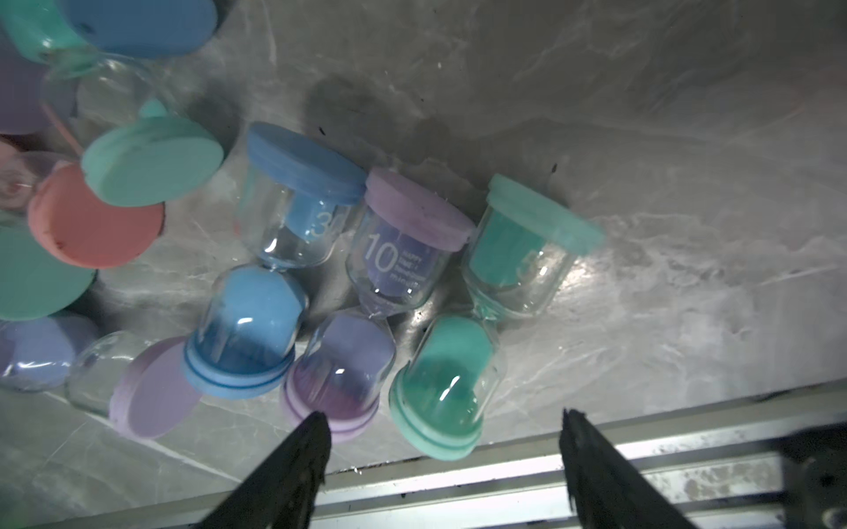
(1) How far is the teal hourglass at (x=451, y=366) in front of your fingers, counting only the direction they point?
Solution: The teal hourglass at (x=451, y=366): 0.030 metres.
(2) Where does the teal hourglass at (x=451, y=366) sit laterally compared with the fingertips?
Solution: Roughly 0.003 metres to the right.
